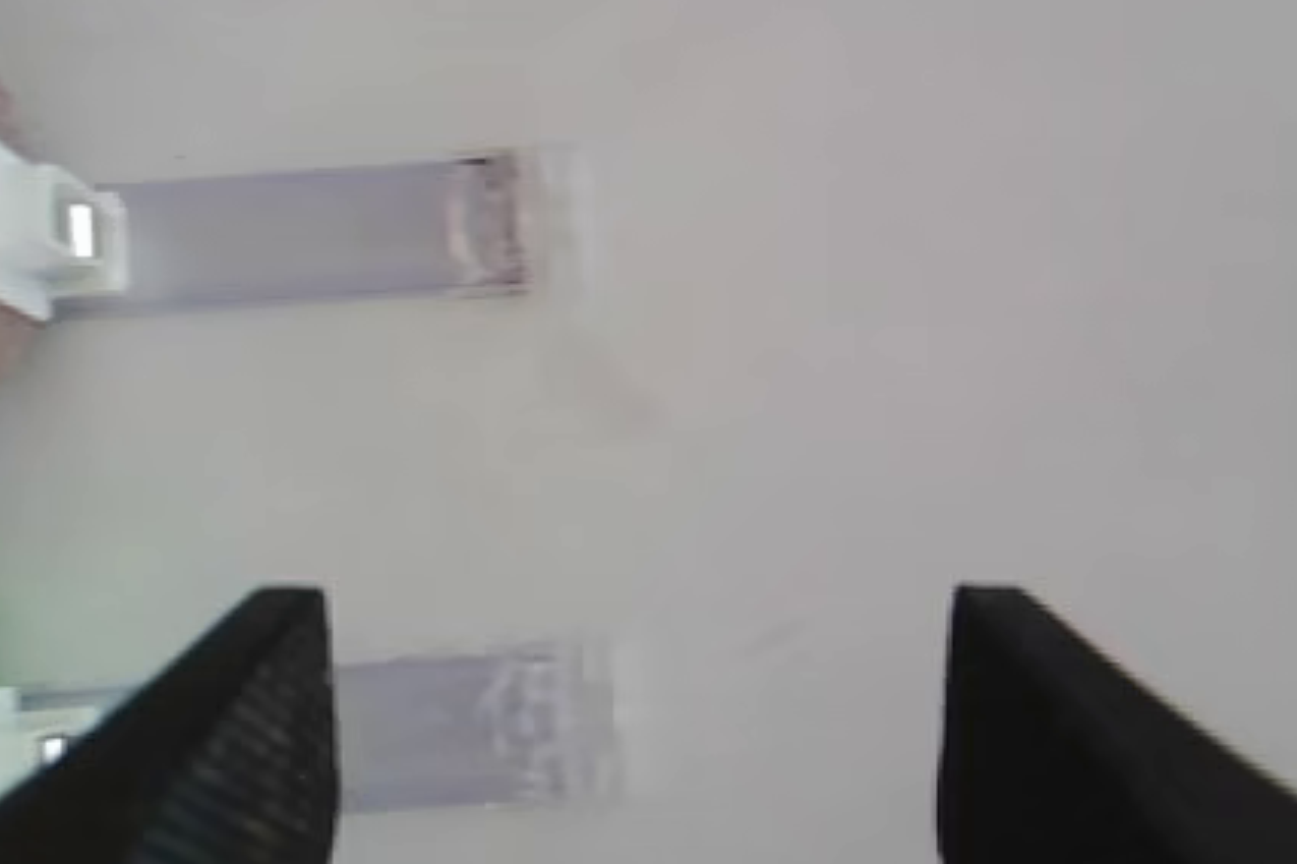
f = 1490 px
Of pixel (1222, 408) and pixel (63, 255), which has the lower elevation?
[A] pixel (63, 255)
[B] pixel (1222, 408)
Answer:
B
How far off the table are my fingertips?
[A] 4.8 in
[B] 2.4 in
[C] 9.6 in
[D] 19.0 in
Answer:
C
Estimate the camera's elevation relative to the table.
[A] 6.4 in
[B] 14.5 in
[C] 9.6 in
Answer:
B
